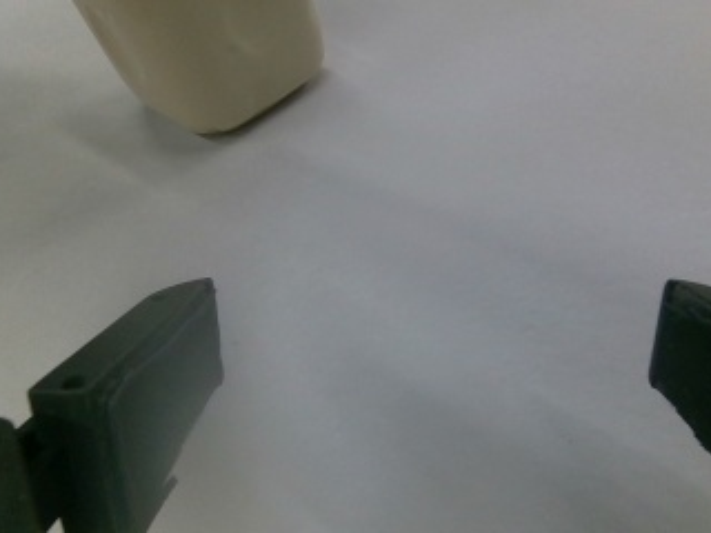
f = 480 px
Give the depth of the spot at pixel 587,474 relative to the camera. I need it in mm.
112 mm

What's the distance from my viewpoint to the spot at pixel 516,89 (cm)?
21.0 cm

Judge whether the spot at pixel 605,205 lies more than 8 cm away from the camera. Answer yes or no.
yes

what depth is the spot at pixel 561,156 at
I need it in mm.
179 mm

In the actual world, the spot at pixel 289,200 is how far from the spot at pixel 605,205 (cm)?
11.6 cm

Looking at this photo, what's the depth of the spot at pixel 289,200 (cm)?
19.0 cm

